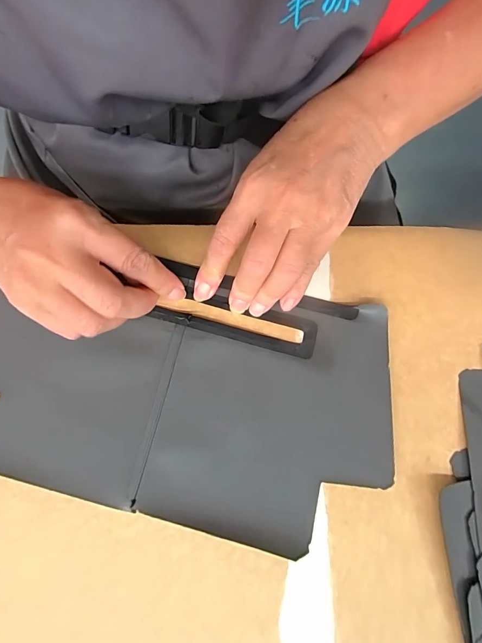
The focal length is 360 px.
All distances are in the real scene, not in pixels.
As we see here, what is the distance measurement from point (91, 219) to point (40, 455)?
0.157 meters

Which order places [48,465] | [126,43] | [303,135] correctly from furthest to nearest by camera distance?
[48,465] > [303,135] > [126,43]

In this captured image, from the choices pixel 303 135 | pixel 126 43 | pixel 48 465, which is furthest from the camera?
pixel 48 465

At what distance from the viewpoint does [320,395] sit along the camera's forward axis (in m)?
0.251

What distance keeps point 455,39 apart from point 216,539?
329 mm

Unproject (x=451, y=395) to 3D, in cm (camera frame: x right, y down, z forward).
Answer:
(14.7, 5.0, 26.2)

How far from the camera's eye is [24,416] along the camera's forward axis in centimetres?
23.8

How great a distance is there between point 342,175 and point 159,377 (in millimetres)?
177

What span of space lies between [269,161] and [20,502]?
263mm

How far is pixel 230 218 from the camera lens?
228 millimetres

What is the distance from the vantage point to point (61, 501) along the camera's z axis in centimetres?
22.9

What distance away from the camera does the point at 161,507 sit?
233 mm

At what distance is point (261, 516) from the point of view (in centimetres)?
23.5

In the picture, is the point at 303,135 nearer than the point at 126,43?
No

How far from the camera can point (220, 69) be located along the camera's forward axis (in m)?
0.168

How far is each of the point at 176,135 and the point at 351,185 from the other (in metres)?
0.132

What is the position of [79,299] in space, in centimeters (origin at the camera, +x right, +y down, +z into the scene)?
(-9.4, -1.3, 20.3)

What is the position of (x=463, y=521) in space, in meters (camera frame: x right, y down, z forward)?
(0.140, 0.125, 0.242)

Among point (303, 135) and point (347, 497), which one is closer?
point (303, 135)

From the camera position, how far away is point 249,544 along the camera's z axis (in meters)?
0.233

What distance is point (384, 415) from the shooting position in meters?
0.248

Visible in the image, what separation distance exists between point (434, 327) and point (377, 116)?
0.152 meters

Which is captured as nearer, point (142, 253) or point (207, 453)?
point (142, 253)
